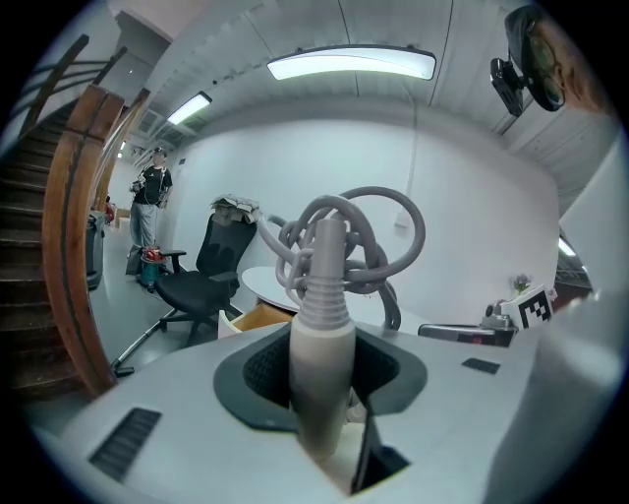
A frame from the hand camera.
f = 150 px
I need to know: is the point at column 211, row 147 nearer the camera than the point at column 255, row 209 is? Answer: No
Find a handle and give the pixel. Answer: column 321, row 364
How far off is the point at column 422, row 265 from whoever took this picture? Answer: 0.890 m
